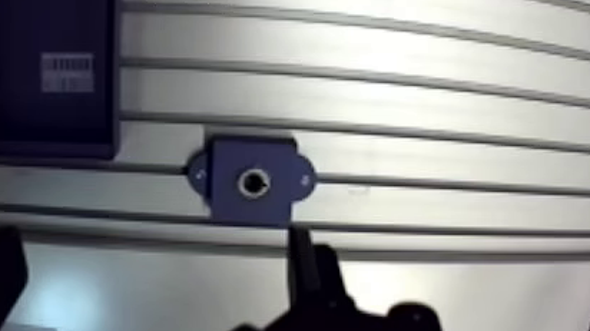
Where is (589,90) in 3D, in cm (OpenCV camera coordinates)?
(31.6, -8.0, 52.4)

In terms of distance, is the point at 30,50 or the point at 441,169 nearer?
the point at 30,50

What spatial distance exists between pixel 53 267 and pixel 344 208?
29.7 centimetres

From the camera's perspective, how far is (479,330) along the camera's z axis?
585 mm

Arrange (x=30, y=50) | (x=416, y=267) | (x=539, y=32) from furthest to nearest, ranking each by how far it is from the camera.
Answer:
(x=416, y=267), (x=539, y=32), (x=30, y=50)

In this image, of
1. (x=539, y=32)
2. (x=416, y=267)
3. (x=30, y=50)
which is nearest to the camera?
(x=30, y=50)

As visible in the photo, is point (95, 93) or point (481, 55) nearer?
point (95, 93)

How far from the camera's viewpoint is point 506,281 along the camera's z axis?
569mm

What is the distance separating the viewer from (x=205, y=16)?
46.7 centimetres

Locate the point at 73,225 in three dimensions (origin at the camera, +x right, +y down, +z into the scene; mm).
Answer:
(-220, 60, 514)

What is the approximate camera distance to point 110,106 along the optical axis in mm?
473

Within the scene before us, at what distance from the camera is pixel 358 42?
488mm

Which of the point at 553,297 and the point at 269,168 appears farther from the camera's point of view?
the point at 553,297

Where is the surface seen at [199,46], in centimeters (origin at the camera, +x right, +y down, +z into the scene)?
(-8.4, -10.6, 47.5)

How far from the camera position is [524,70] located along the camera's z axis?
51.0 cm

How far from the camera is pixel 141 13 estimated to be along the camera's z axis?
1.512ft

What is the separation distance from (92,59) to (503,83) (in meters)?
0.39

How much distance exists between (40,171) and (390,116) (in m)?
0.34

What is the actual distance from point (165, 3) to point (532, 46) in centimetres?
35.7

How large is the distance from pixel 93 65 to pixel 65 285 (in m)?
0.23

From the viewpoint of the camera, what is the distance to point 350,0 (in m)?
0.47

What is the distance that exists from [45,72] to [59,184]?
11.2cm

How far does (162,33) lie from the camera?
1.535ft
